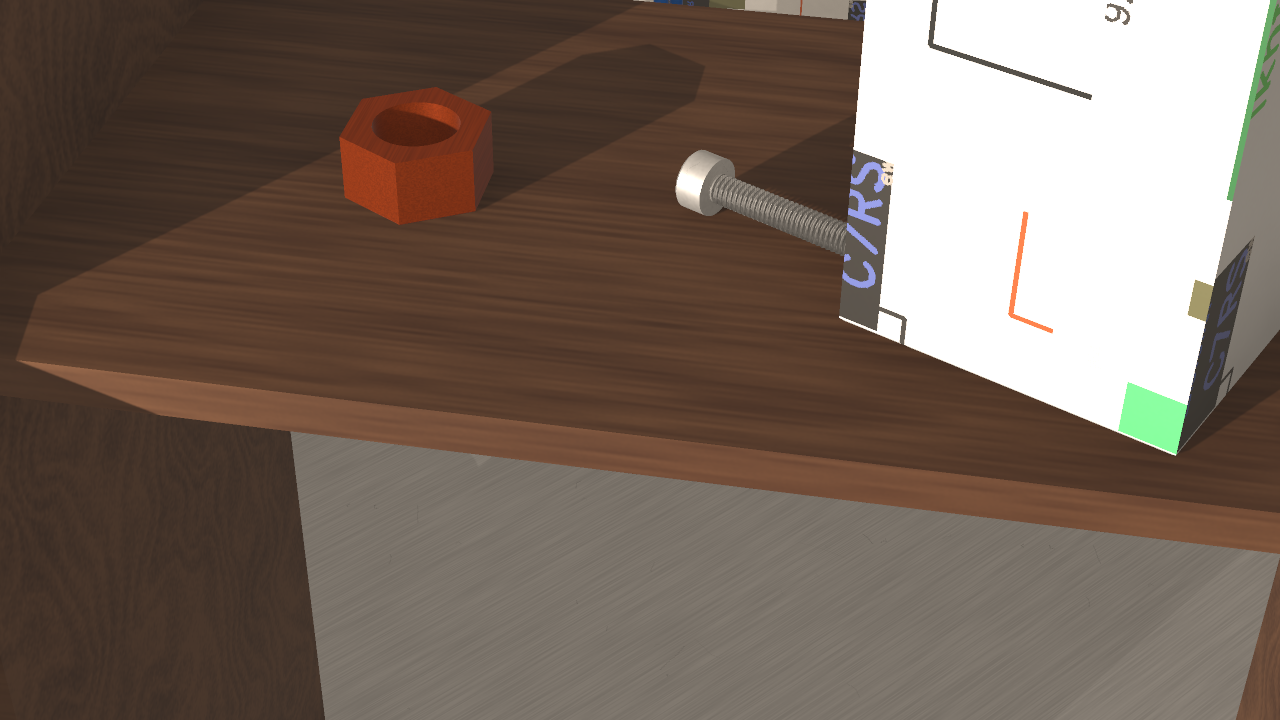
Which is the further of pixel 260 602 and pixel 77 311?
pixel 260 602

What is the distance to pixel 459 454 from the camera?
74.8 cm

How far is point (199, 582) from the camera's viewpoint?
1.594 ft

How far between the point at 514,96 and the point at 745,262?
0.251ft

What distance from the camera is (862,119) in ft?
1.057

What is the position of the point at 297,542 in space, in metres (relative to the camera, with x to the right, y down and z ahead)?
(-0.097, 0.052, 0.562)

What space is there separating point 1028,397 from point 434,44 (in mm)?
166

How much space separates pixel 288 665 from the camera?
0.567m

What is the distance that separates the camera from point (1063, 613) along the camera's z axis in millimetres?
682

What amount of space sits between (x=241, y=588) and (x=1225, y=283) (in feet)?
0.980

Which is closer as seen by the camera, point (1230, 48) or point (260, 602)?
point (1230, 48)

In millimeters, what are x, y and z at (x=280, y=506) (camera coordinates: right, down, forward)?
(-99, 40, 543)

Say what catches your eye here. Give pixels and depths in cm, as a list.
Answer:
- nut (417, 170): 36.5 cm

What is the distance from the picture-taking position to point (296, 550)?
56.2 cm

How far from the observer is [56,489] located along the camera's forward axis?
0.397 meters

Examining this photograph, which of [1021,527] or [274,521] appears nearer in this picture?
[274,521]

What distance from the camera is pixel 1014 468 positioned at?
315mm
